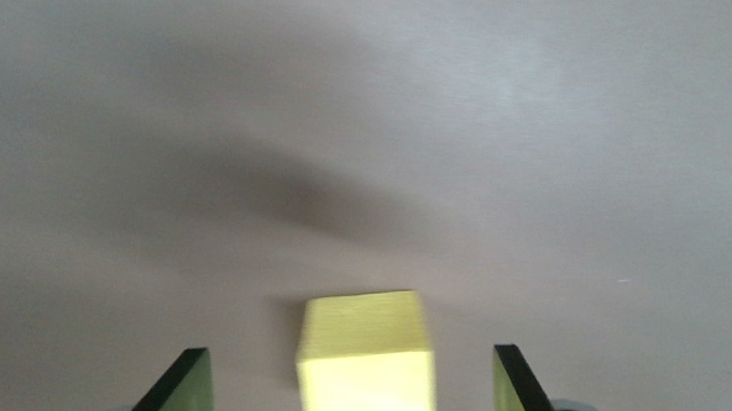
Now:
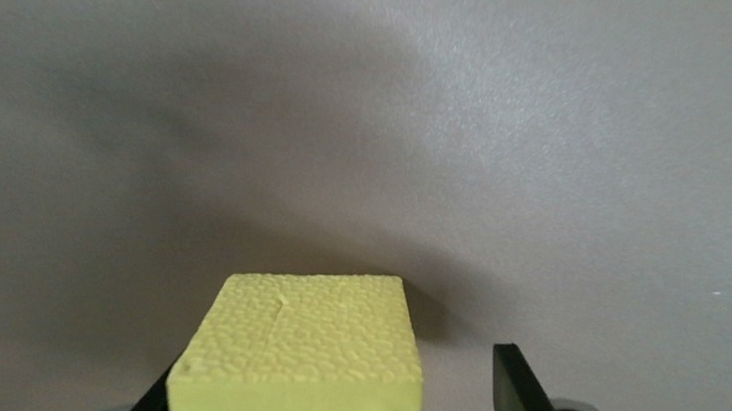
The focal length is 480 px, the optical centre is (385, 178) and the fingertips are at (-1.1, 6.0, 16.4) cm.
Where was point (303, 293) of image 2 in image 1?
[355, 307]
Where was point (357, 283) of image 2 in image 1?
[390, 297]
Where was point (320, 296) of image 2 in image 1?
[366, 308]
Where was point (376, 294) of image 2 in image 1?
[402, 303]
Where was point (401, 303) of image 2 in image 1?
[417, 307]
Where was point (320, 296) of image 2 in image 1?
[366, 308]
